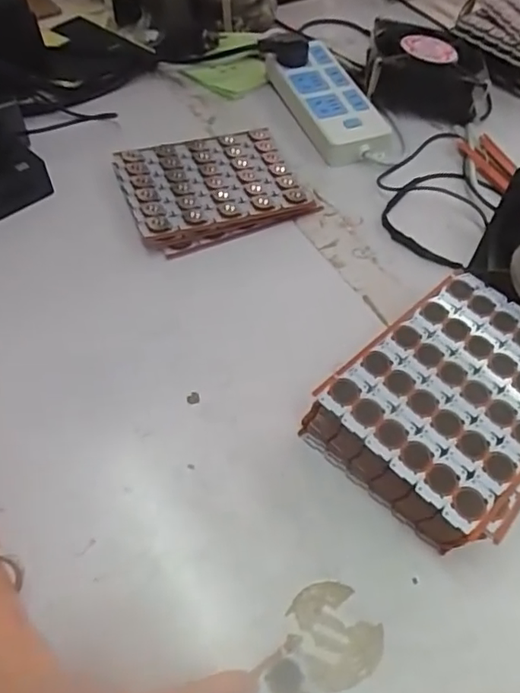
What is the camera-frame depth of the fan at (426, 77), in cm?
62.8
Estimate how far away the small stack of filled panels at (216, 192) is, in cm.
51.1
